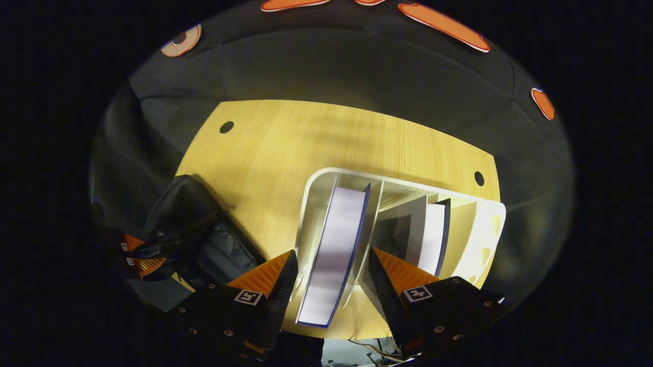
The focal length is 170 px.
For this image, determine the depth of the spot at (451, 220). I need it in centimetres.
23.0 centimetres
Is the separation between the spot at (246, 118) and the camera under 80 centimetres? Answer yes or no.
Yes
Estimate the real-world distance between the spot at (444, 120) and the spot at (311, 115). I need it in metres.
0.386 metres
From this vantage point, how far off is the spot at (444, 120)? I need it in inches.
13.0 inches
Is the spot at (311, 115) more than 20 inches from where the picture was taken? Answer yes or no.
No
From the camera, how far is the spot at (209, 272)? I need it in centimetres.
28.0 centimetres
